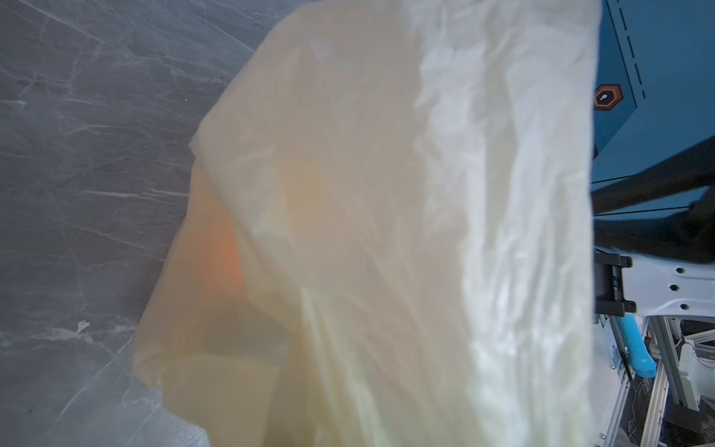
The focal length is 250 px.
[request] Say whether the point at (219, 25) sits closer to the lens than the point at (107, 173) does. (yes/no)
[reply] no
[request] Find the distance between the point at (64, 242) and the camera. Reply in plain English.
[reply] The depth is 7.1 inches.
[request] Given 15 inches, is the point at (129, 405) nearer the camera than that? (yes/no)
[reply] yes
